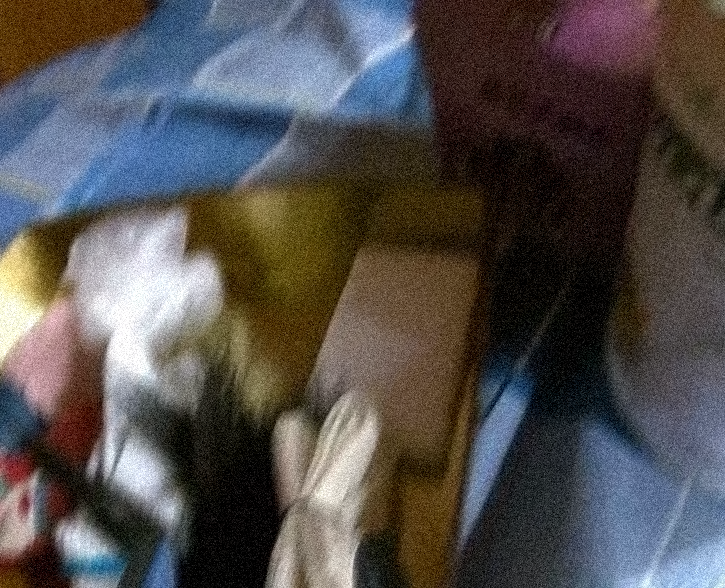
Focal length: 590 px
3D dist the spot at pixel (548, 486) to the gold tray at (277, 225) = 166 mm
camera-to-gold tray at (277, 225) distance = 273 mm
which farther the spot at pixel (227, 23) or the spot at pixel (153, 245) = the spot at pixel (227, 23)
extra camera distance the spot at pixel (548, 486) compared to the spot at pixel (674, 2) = 79 mm
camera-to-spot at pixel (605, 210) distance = 216 mm
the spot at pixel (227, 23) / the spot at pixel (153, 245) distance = 482 mm
